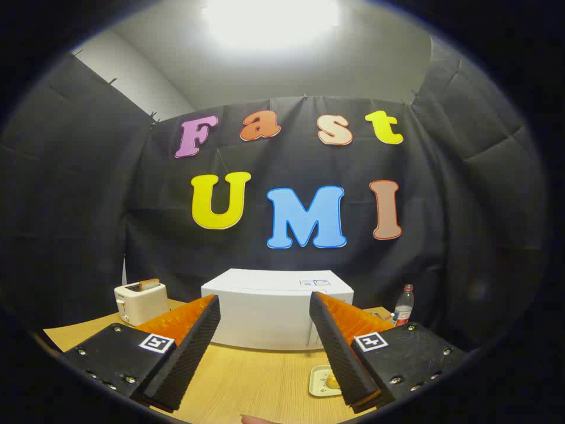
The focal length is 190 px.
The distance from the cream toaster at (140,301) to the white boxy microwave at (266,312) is 17.5 inches.
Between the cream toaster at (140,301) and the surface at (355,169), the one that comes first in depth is the cream toaster at (140,301).
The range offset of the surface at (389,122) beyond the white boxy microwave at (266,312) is 18.5 inches.
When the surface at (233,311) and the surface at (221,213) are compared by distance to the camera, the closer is the surface at (233,311).
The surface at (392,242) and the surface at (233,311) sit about 27.7 inches from each other.
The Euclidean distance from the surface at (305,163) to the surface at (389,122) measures 24.9 inches.
